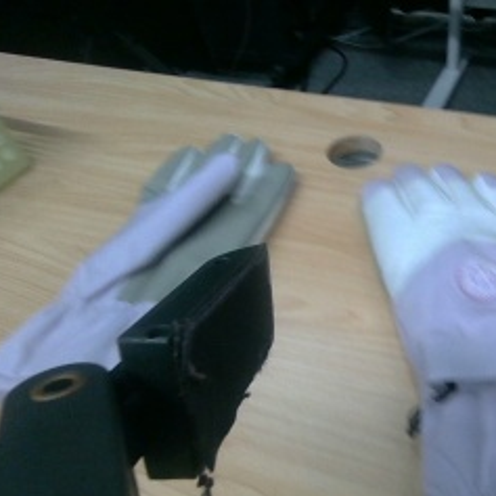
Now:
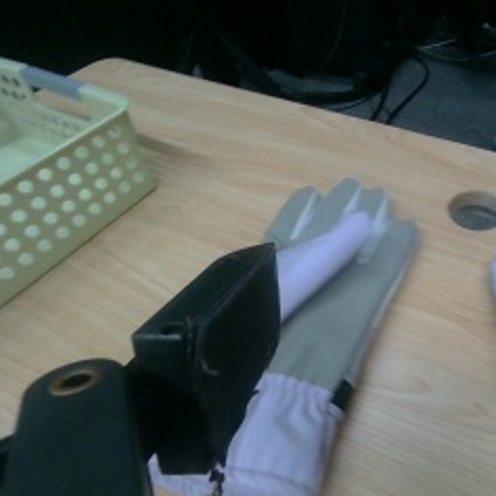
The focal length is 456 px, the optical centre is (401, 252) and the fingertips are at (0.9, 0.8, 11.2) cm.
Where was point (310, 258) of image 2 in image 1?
[177, 199]
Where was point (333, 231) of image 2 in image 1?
[200, 174]
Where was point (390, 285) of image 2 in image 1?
[263, 219]
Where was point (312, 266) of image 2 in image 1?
[179, 206]
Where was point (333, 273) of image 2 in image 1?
[203, 211]
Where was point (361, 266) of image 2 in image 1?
[235, 206]
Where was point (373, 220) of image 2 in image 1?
[247, 165]
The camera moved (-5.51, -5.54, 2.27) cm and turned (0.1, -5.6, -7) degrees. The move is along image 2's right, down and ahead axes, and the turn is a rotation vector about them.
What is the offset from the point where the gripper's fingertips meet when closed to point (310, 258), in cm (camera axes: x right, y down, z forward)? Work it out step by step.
Same point in image 1: (177, 199)
Lens distortion: small
With the camera's turn undone = (177, 199) rotated by (-0.1, 5.6, 7) degrees = (237, 179)
Parallax in y = 179 − 258 = -79 px
Pixels from centre = 179 − 252 = -73 px
Depth = (focal length × move down − pixels from centre × move ahead) ÷ parallax = (456 × (-5.54) − (-73) × 2.27) ÷ (-79) = (-2526.24 − (-165.71)) ÷ (-79) = -2360.53 ÷ (-79) = 29.9 cm
Right of the camera = (x − centre x) × depth ÷ focal length = (310 − 401) × 29.9 ÷ 456 = -6.0 cm
Down from the camera = (y − centre y) × depth ÷ focal length = (258 − 252) × 29.9 ÷ 456 = 0.4 cm
Offset = (right, down, depth) − fingertips = (-6.0, 0.4, 29.9) − (0.9, 0.8, 11.2) = (-6.9, -0.4, 18.7) cm
Between the fingers? no
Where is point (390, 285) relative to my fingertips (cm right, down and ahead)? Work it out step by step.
Same point in image 1: (263, 219)
Lens distortion: small
With the camera's turn undone = (263, 219) rotated by (-0.1, 5.6, 7) degrees = (315, 207)
Parallax in y = 207 − 285 = -78 px
Pixels from centre = 207 − 252 = -45 px
Depth = (focal length × move down − pixels from centre × move ahead) ÷ parallax = (456 × (-5.54) − (-45) × 2.27) ÷ (-78) = (-2526.24 − (-102.15)) ÷ (-78) = -2424.09 ÷ (-78) = 31.1 cm
Right of the camera = (x − centre x) × depth ÷ focal length = (390 − 401) × 31.1 ÷ 456 = -0.8 cm
Down from the camera = (y − centre y) × depth ÷ focal length = (285 − 252) × 31.1 ÷ 456 = 2.3 cm
Offset = (right, down, depth) − fingertips = (-0.8, 2.3, 31.1) − (0.9, 0.8, 11.2) = (-1.7, 1.5, 19.9) cm
Between the fingers? no
